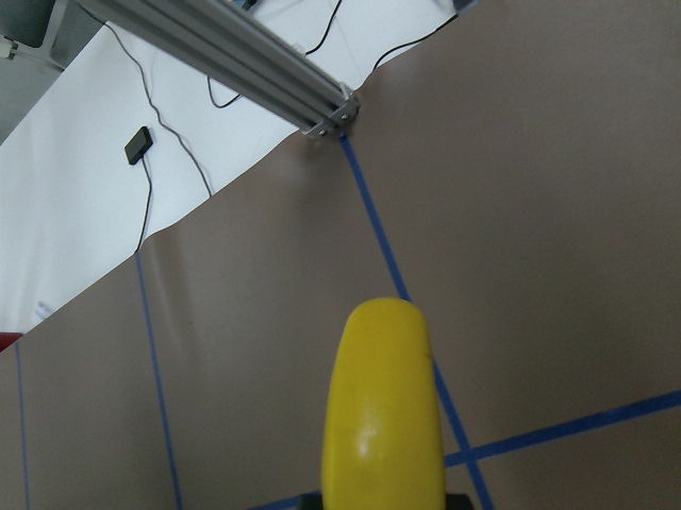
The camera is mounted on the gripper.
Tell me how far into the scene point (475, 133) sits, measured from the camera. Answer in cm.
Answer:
It's about 46.9 cm away.
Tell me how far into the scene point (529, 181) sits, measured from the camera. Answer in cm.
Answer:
It's about 43.4 cm away.
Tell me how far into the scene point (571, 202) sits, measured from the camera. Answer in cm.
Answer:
It's about 41.1 cm away.
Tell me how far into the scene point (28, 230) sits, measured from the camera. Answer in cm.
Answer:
It's about 121.3 cm away.
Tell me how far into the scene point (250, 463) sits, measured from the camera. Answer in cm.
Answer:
It's about 56.5 cm away.
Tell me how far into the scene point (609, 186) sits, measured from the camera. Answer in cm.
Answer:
It's about 39.7 cm away.
